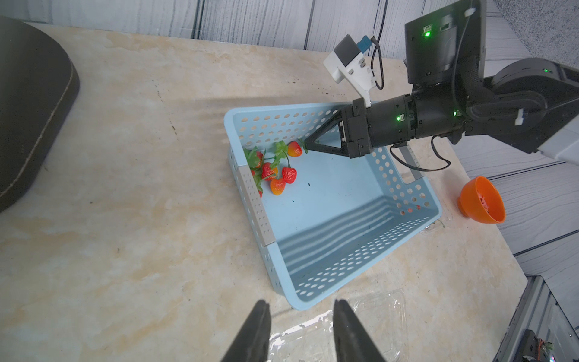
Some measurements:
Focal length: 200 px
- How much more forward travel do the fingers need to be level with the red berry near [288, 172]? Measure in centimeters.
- 20.8 centimeters
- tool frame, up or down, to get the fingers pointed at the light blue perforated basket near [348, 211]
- Down
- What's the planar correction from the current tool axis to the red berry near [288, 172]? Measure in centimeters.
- 0.8 centimeters left / 2.6 centimeters down
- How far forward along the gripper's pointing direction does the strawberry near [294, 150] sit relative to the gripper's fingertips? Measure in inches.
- 9.6 inches
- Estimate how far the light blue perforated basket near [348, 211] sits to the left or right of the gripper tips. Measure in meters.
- 0.093 meters right
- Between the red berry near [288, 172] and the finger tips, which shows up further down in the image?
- The finger tips
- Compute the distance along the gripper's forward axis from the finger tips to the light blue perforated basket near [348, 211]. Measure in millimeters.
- 228 millimeters
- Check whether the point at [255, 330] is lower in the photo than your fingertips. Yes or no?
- Yes
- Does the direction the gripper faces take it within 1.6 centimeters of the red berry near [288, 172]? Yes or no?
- No
